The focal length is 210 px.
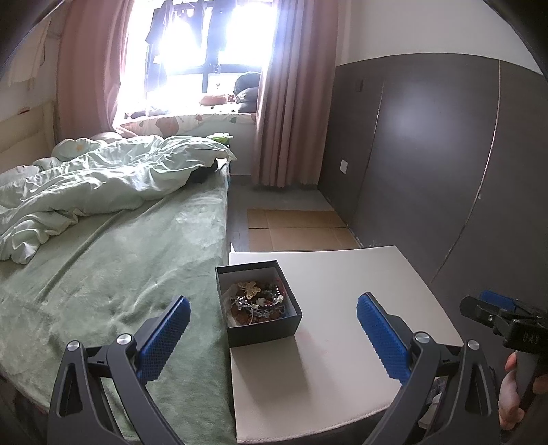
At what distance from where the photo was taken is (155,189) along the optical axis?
59.6cm

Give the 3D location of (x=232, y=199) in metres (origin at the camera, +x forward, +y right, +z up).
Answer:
(1.638, -0.332, 0.281)

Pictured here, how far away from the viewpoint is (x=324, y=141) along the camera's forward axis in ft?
5.397

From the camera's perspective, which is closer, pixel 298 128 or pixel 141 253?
pixel 141 253

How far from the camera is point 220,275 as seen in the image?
330 millimetres

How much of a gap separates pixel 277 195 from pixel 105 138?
150.9cm

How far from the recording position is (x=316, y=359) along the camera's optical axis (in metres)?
0.269

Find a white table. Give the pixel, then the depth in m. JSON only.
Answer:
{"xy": [342, 342], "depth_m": 0.295}

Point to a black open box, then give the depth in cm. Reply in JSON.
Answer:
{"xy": [262, 327], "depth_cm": 25.9}

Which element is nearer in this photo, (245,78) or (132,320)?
(132,320)

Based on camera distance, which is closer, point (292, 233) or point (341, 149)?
point (292, 233)

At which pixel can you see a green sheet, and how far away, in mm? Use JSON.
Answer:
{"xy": [113, 274], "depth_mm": 341}

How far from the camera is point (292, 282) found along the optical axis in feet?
1.305

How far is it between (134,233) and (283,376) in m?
0.480

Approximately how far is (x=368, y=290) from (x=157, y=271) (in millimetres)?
430

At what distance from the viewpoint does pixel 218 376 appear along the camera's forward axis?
236 mm

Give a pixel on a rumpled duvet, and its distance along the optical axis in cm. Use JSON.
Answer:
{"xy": [102, 181], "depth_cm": 51.2}

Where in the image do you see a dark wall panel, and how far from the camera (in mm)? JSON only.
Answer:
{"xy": [427, 164], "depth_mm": 694}

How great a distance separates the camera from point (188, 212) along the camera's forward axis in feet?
1.898

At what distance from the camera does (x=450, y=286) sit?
0.585 meters

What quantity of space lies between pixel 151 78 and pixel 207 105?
2.351 ft

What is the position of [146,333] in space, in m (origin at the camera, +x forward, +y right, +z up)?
(0.072, -0.056, -0.043)
